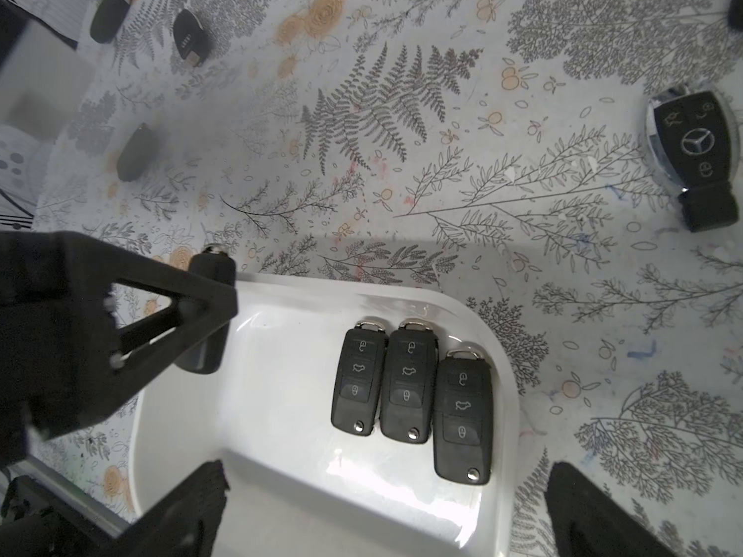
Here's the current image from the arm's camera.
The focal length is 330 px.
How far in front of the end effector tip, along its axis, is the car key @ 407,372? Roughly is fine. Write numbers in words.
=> Ten centimetres
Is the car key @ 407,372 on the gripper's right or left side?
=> Right
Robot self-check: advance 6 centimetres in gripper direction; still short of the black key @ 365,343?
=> Yep
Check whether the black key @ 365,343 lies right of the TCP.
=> Nope
